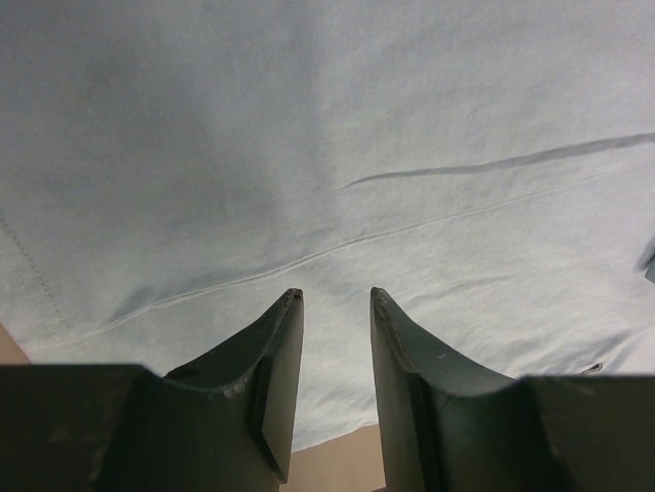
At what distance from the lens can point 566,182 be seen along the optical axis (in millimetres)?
224

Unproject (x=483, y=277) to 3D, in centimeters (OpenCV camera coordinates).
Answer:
(9.4, 1.9, 24.9)

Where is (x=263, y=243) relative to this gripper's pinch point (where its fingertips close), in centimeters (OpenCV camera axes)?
(-3.4, -2.1, 4.0)

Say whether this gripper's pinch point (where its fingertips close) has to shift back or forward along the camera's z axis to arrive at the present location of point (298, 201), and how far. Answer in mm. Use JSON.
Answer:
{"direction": "forward", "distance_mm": 33}

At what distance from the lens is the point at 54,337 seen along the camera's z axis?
0.184 meters

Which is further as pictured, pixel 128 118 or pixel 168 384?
pixel 128 118

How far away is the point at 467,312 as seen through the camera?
0.868 ft

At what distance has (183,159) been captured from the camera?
15.7 cm

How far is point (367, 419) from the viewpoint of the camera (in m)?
0.298

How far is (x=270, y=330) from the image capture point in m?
0.101

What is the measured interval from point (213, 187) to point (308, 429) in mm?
200

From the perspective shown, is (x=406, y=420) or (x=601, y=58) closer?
(x=406, y=420)

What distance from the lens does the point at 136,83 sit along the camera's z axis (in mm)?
138

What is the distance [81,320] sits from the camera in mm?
183

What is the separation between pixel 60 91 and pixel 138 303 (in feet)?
0.315

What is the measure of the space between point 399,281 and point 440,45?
12.3cm

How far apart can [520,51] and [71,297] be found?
225 mm

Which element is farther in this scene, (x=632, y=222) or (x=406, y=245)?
(x=632, y=222)

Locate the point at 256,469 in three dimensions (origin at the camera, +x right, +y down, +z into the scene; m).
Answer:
(-0.014, 0.041, 0.072)

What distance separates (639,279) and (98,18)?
0.371 meters

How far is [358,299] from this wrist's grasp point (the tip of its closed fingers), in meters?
0.082

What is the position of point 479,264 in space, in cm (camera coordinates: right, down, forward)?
(8.9, 1.1, 24.2)

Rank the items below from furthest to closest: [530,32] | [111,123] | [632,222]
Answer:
1. [632,222]
2. [530,32]
3. [111,123]

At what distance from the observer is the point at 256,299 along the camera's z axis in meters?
0.207

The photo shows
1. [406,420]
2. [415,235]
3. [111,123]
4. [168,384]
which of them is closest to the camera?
[168,384]

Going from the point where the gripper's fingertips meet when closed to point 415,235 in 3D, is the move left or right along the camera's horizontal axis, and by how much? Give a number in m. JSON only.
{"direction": "right", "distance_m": 0.043}

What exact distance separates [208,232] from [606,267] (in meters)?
0.273
